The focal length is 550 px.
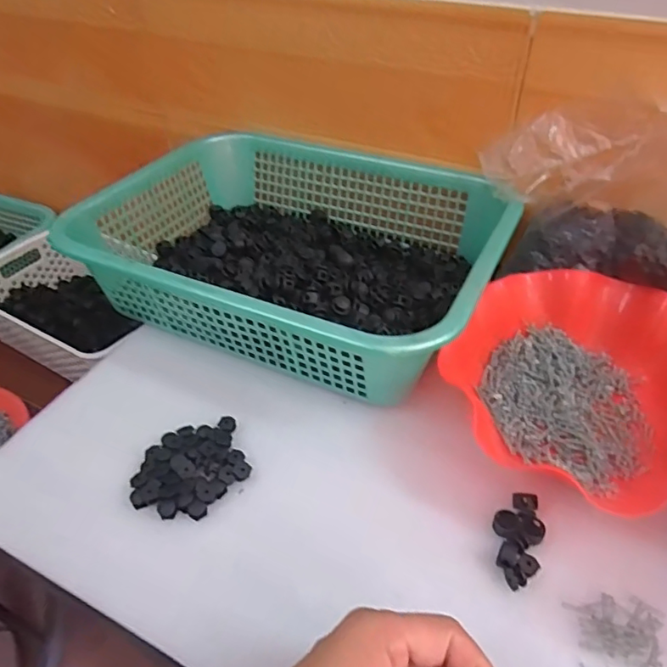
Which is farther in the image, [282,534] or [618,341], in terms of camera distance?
[618,341]

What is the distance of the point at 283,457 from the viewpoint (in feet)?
1.407

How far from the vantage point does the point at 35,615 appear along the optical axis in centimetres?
97.5

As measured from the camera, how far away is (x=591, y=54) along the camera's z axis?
1.544 ft

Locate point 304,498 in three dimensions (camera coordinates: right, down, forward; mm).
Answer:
(-22, 123, 410)

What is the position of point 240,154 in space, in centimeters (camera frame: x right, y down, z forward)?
(-11.3, -21.6, 66.8)

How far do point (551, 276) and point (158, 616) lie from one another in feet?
1.356

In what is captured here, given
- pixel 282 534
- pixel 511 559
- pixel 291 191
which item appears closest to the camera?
pixel 511 559

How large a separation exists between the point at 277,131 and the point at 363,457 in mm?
471

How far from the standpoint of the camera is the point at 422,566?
0.372m

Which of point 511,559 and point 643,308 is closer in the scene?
point 511,559

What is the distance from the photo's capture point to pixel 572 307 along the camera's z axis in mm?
500

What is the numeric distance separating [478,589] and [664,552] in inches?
4.95

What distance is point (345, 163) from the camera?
63.5 cm

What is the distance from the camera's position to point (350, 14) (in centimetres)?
52.9

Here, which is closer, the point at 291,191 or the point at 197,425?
the point at 197,425

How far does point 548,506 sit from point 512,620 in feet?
0.270

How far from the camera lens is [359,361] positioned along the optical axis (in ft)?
1.368

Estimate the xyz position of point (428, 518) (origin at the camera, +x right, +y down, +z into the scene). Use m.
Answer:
(0.068, 0.133, 0.395)

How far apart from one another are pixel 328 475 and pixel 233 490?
0.072 meters

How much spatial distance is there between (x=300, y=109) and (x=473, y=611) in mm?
575

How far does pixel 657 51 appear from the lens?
44.7 centimetres

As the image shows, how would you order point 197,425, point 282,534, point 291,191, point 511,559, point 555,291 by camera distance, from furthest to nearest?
point 291,191, point 555,291, point 197,425, point 282,534, point 511,559
